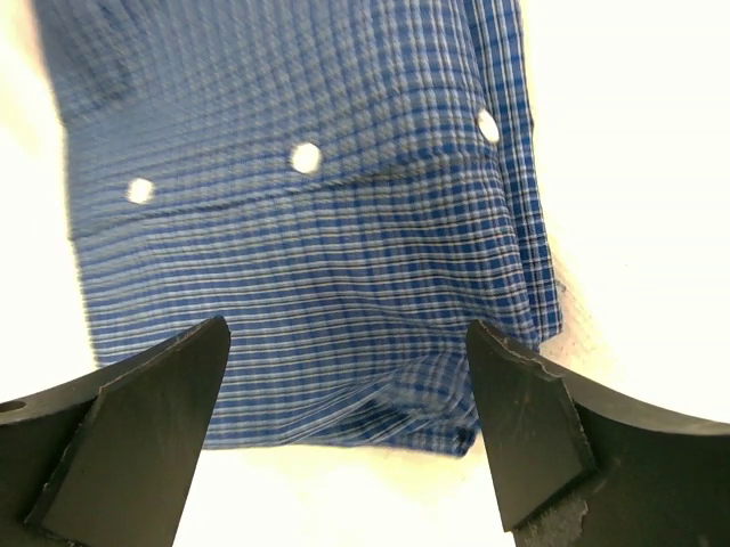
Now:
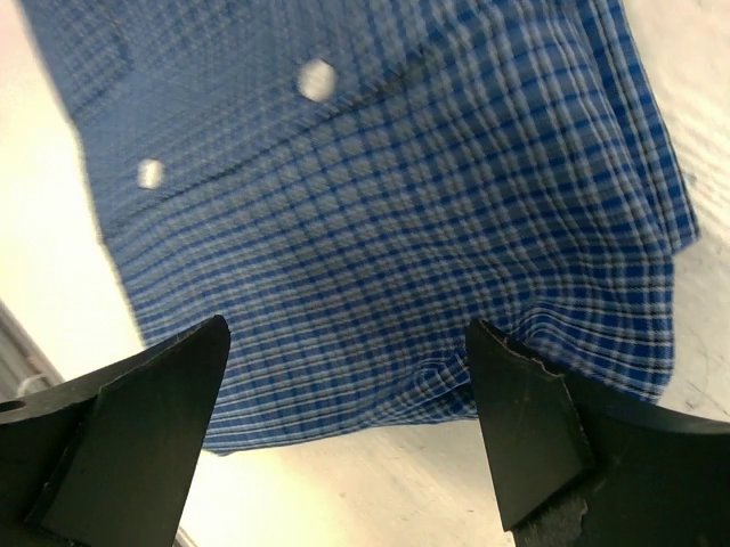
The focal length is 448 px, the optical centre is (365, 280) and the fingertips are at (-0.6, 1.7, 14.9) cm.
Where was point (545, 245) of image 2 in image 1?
[456, 319]
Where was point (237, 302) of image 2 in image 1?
[197, 317]
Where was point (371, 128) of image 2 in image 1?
[343, 204]
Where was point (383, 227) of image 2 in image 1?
[337, 280]
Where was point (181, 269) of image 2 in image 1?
[149, 279]
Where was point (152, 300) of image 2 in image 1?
[111, 300]
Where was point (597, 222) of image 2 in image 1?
[491, 313]
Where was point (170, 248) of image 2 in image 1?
[143, 259]
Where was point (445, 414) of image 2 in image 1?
[358, 439]
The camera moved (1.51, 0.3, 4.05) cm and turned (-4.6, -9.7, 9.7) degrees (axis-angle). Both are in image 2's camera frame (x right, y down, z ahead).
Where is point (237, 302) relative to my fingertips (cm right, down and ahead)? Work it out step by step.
In image 1: (197, 317)
Lens distortion: small
Without the rotation = (197, 317) rotated by (4.6, 9.7, -9.7) degrees = (285, 300)
Shift in x = 285 - 237 = 48 px
Pixels from centre = 285 - 365 = -80 px
Depth = (focal length * move right - pixels from centre * move ahead) / shift = (448 * 1.51 - (-80) * 4.05) / 48 = (676.48 - (-324)) / 48 = 1000.48 / 48 = 20.8 cm
Right of the camera = (x - centre x) * depth / focal length = (237 - 365) * 20.8 / 448 = -5.9 cm
Down from the camera = (y - centre y) * depth / focal length = (302 - 280) * 20.8 / 448 = 1.0 cm
From the fingertips = (right, down, depth) - fingertips = (-5.9, 1.0, 20.8) - (-0.6, 1.7, 14.9) = (-5.3, -0.7, 5.9) cm
If I closed now, would that point be between the fingertips? no
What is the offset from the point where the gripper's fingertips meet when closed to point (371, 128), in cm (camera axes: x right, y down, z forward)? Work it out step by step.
In image 1: (343, 204)
Lens distortion: small
Without the rotation = (343, 204) rotated by (4.6, 9.7, -9.7) degrees = (403, 165)
Shift in y = 165 - 128 = 37 px
Pixels from centre = 165 - 280 = -115 px
Depth = (focal length * move down - pixels from centre * move ahead) / shift = (448 * 0.3 - (-115) * 4.05) / 37 = (134.4 - (-465.75)) / 37 = 600.15 / 37 = 16.2 cm
Right of the camera = (x - centre x) * depth / focal length = (371 - 365) * 16.2 / 448 = 0.2 cm
Down from the camera = (y - centre y) * depth / focal length = (128 - 280) * 16.2 / 448 = -5.5 cm
From the fingertips = (right, down, depth) - fingertips = (0.2, -5.5, 16.2) - (-0.6, 1.7, 14.9) = (0.8, -7.2, 1.3) cm
If I closed now, would that point be between the fingertips? no
